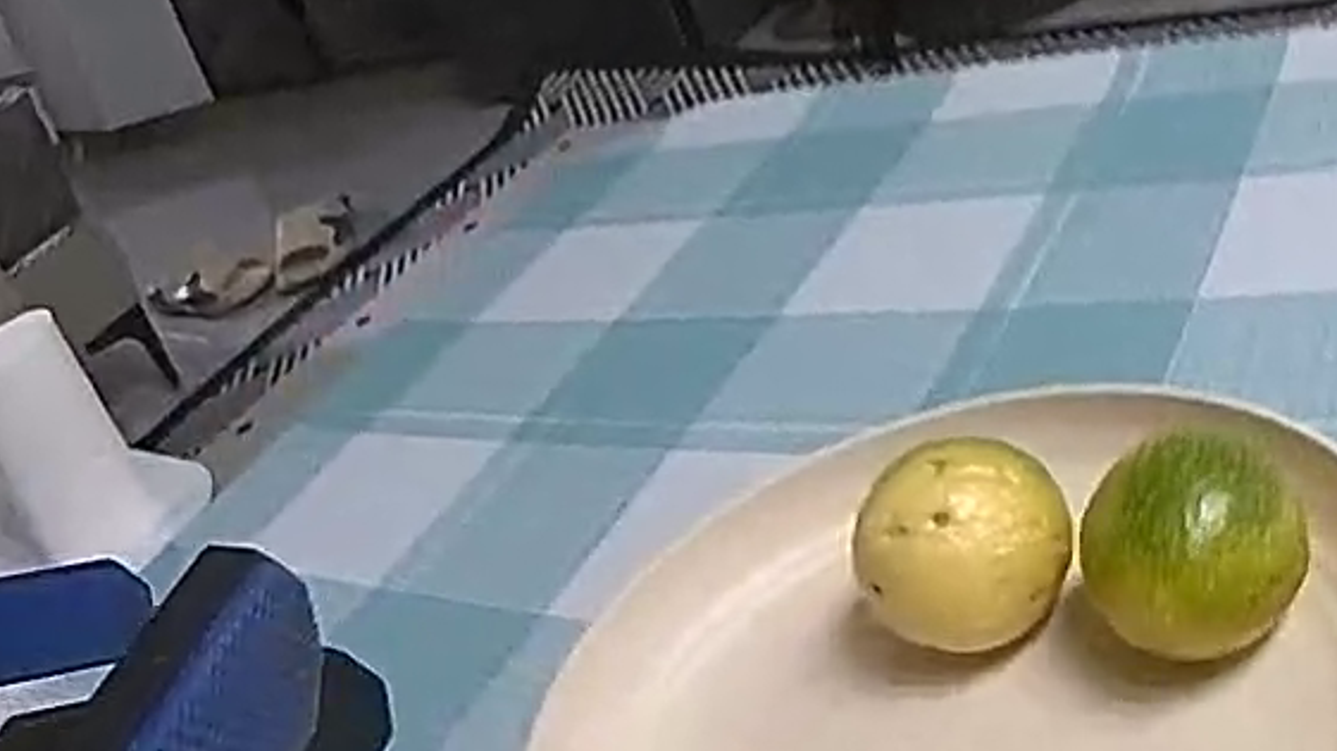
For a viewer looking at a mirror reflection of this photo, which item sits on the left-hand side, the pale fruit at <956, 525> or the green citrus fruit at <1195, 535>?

the green citrus fruit

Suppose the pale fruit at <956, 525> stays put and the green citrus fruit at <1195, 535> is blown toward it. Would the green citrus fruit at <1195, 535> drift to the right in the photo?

no

